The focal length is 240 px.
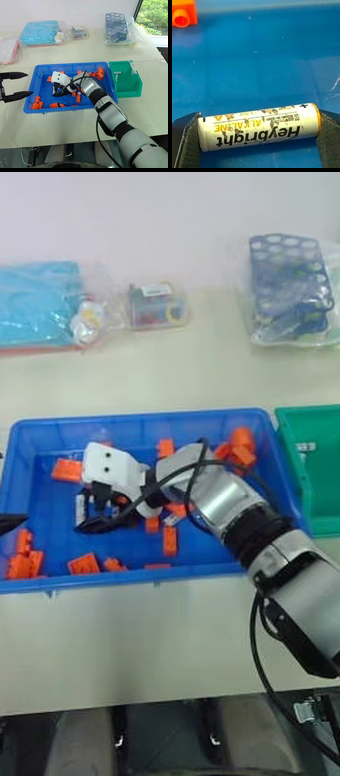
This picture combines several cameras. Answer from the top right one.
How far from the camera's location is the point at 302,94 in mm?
120

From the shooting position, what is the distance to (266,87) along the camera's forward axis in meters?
0.119

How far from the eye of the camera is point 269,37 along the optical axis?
5.38 inches

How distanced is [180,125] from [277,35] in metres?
0.081

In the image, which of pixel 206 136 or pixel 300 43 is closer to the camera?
pixel 206 136

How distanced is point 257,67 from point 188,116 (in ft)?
0.159

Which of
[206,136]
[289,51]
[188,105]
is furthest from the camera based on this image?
[289,51]

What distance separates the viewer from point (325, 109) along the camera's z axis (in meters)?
0.116

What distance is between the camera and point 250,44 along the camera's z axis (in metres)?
0.133

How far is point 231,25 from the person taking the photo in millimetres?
139

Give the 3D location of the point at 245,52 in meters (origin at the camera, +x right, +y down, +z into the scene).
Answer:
(-0.006, -0.017, 0.130)

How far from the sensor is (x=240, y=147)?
0.102 metres

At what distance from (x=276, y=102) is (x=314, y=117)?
0.074 feet

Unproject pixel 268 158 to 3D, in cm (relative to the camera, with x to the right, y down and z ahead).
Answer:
(0.5, 3.2, 10.1)

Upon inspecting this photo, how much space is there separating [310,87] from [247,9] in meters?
0.060

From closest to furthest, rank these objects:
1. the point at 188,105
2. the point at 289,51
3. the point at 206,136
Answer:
the point at 206,136 < the point at 188,105 < the point at 289,51

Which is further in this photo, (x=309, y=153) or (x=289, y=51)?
(x=289, y=51)

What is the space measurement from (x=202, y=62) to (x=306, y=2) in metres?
0.072

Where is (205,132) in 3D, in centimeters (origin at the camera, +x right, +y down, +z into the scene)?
(-1.9, 1.8, 8.8)

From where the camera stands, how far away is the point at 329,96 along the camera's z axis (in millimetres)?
120

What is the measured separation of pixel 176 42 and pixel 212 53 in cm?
2.2

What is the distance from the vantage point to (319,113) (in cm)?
10.0

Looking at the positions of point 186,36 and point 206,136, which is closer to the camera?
point 206,136
